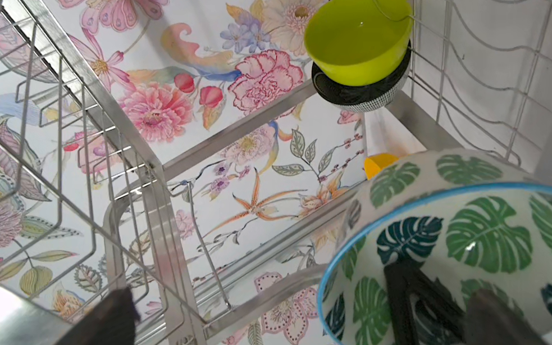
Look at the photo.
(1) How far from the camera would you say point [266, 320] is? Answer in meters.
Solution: Approx. 0.94 m
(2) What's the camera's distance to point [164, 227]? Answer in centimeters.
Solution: Approx. 40 cm
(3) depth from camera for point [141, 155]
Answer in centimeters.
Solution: Approx. 45 cm
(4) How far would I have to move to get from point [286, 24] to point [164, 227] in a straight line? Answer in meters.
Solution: Approx. 0.34 m
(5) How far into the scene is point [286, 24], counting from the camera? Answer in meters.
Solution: Approx. 0.56 m
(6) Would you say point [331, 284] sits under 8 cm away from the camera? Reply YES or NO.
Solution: NO
